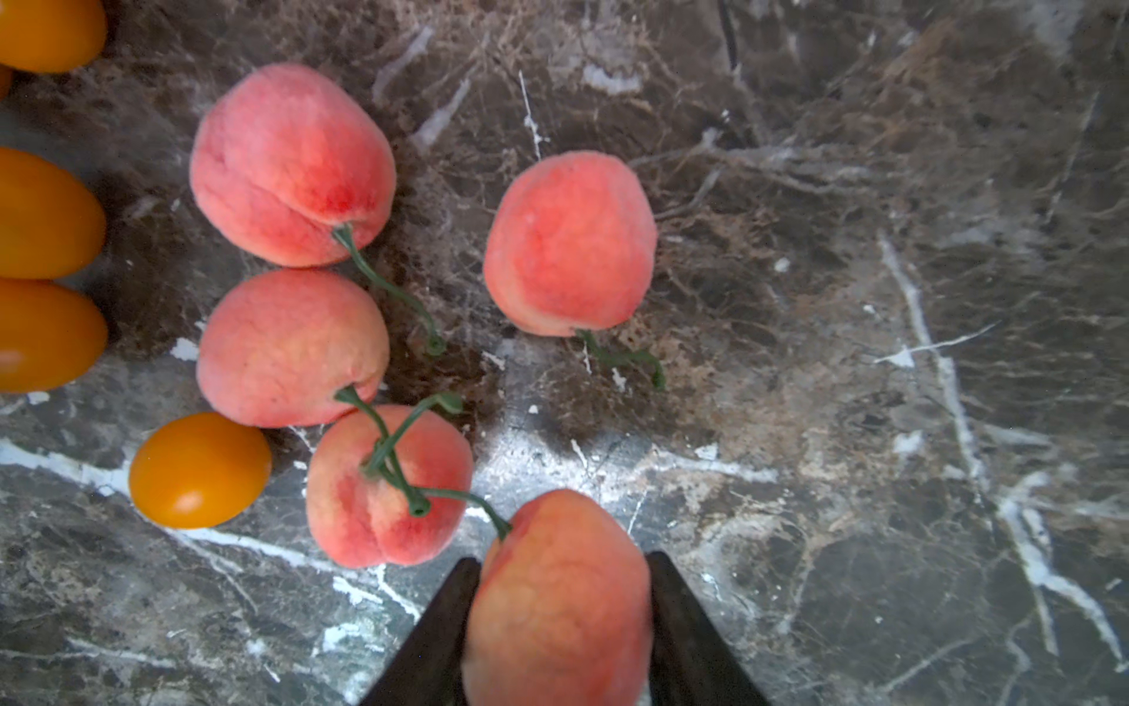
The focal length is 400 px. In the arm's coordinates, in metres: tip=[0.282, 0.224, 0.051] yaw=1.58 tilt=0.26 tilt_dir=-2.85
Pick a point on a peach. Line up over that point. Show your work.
Peach: pixel (558, 623)
Going straight down, the gripper lands at: (574, 483)
Gap right in the image ≈ 0.001 m
Gap up in the image ≈ 0.014 m, ignoring height (the point only appears below the landing spot because of the viewpoint)
Image right, in the arm's axes = (cos(yaw), sin(yaw)) = (cos(1.58), sin(1.58)) = (-0.009, 1.000)
Image up, in the arm's axes = (-sin(yaw), cos(yaw)) = (-1.000, -0.009)
Move = gap right · image right + gap up · image up = 0.001 · (-0.009, 1.000) + 0.014 · (-1.000, -0.009) = (-0.014, 0.001) m
New position = tip + move = (0.282, 0.224) + (-0.014, 0.001) = (0.268, 0.225) m
Distance to move = √((-0.014)² + 0.001²) = 0.014 m
Lined up already (within 0.02 m)? 0.014 < 0.02, so yes
